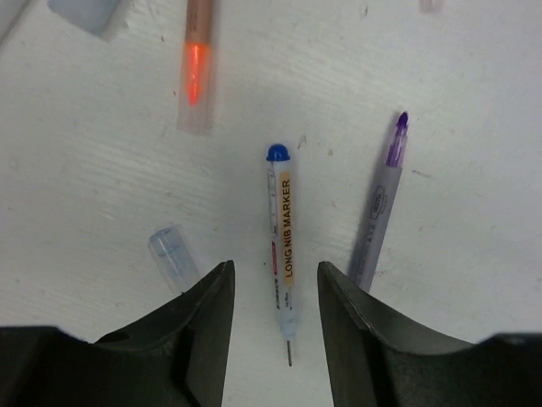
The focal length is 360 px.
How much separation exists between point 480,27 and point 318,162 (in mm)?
97

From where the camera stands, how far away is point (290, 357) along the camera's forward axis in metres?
0.212

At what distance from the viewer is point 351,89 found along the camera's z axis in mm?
172

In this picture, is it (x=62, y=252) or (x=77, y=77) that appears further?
(x=62, y=252)

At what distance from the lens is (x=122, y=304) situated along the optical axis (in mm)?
204

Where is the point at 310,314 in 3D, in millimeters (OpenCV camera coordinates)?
(22, 64, 205)

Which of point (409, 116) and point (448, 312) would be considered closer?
point (409, 116)

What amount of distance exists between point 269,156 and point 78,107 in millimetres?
95

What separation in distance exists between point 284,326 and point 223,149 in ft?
0.347

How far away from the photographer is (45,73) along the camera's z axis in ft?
0.559

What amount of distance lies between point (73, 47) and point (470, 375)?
193 millimetres

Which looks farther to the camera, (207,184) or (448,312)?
(448,312)

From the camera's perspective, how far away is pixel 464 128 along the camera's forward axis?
0.177 metres

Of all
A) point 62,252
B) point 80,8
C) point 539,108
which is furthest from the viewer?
point 62,252

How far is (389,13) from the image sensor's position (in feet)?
0.537

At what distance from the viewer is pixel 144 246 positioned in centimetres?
19.4

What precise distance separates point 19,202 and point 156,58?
10.4cm

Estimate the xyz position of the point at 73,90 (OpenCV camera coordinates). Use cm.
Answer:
(-9.3, -5.4, 17.3)

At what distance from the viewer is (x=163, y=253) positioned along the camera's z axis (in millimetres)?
194

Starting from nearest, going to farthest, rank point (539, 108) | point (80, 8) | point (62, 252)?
1. point (80, 8)
2. point (539, 108)
3. point (62, 252)

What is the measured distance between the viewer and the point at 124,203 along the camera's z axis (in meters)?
0.188

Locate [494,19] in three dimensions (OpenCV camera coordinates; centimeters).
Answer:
(10.3, -8.5, 16.4)

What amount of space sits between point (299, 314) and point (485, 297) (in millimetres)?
108
